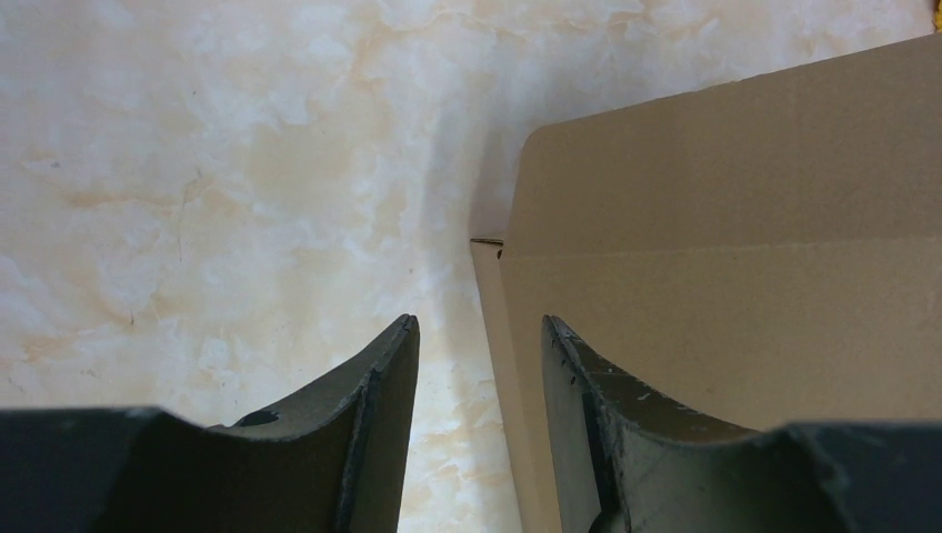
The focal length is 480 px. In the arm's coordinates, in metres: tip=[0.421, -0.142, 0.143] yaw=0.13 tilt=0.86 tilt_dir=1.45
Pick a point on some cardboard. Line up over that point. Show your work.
Cardboard: at (724, 232)
Spot straight below the gripper: (419, 291)
Offset right in the picture ≈ 0.073 m
Offset up in the picture ≈ 0.030 m
Picture right, in the arm's axes = (cos(yaw), sin(yaw)) = (cos(0.13), sin(0.13)) = (0.992, 0.130)
Picture up, in the arm's axes = (-sin(yaw), cos(yaw)) = (-0.130, 0.992)
Move = offset right · picture right + offset up · picture up = 0.073 · (0.992, 0.130) + 0.030 · (-0.130, 0.992) = (0.069, 0.039) m
Goal = tip + move = (0.421, -0.142) + (0.069, 0.039) = (0.490, -0.103) m
Length of the move = √(0.069² + 0.039²) = 0.079 m
Lined up to begin with (within 0.02 m)? 0.079 ≥ 0.02, so no
